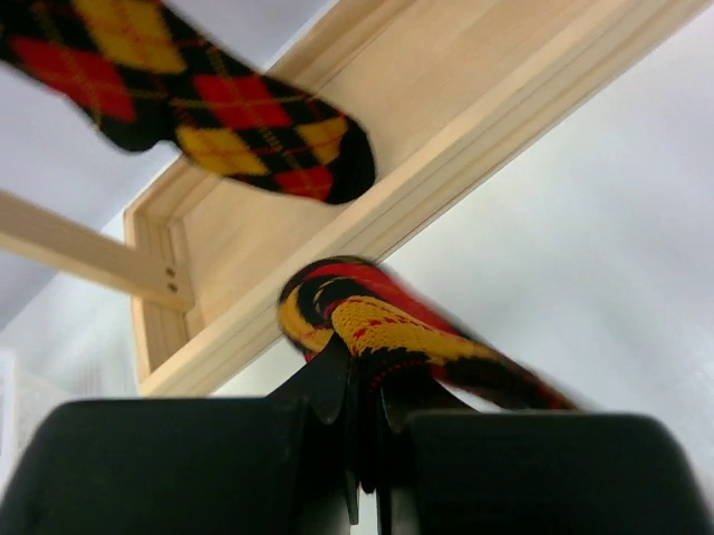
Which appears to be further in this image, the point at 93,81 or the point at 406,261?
the point at 406,261

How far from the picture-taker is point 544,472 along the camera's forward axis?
31 millimetres

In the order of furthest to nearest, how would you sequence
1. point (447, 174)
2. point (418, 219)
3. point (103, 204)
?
point (103, 204) → point (418, 219) → point (447, 174)

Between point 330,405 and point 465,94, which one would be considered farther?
point 465,94

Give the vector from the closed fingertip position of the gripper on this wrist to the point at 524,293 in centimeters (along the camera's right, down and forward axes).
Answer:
(9.8, -0.4, 11.7)

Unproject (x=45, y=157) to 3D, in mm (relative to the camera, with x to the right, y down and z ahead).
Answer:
(-407, -141, 551)

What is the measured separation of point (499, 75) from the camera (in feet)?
1.10

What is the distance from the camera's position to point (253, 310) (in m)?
0.32

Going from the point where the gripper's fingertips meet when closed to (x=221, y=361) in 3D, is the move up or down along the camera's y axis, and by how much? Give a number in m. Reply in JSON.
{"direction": "down", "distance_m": 0.056}

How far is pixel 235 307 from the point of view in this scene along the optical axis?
326 mm

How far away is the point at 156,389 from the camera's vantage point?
34.6 centimetres

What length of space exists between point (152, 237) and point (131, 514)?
487mm

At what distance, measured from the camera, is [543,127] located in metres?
0.29

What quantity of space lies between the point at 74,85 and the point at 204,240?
0.798ft

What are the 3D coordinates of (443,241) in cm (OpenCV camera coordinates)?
(5.7, -1.9, 31.1)

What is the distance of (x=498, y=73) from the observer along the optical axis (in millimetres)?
337

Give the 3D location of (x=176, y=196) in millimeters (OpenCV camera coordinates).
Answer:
(-206, -79, 480)

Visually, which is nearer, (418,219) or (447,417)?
(447,417)

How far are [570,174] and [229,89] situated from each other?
22.2cm

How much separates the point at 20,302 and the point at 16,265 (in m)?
0.07

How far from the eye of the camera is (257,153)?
0.29 m

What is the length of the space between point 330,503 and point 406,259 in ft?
0.88

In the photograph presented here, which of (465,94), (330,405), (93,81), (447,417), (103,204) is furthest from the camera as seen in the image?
(103,204)

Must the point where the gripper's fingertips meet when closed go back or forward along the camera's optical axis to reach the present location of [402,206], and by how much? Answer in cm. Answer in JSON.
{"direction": "forward", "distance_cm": 15.1}

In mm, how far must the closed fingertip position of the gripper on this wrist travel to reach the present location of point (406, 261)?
177

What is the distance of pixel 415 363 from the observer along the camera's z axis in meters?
0.10

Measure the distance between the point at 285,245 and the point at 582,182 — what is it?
0.24 m
